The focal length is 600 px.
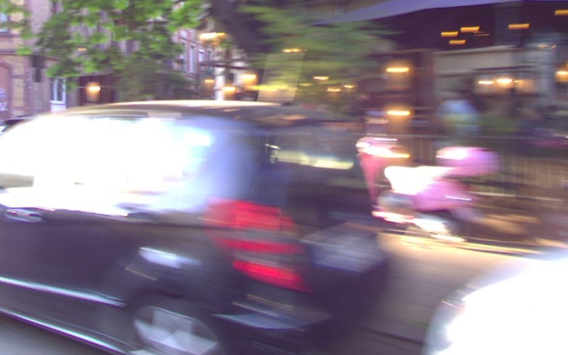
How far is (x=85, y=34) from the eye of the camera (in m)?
14.1

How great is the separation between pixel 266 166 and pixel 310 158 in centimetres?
142

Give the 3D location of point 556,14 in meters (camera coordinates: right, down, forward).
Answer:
(4.77, -2.83, 11.22)

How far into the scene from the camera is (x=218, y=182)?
4657 mm

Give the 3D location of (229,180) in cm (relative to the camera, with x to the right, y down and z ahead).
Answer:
(-42, 2, 459)

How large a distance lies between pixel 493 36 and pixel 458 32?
667 millimetres

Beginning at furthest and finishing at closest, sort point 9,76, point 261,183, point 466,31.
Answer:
point 9,76, point 466,31, point 261,183

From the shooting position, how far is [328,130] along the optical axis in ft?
10.9

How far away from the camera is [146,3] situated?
47.8ft

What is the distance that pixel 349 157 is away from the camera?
3.33 m

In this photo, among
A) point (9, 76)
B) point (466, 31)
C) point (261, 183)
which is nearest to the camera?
point (261, 183)

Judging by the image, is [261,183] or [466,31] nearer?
[261,183]

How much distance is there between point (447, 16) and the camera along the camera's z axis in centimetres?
1040

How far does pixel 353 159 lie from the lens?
3.72m

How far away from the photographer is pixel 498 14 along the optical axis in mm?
11559

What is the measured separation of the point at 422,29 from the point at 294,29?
4.13 m

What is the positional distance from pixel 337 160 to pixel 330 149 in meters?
0.11

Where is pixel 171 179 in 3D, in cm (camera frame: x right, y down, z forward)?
(-93, 2, 493)

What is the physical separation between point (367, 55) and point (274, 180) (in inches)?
167

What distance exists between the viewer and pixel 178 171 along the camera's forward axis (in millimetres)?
4925

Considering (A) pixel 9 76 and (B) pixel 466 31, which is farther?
(A) pixel 9 76

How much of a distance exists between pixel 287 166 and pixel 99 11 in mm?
12791
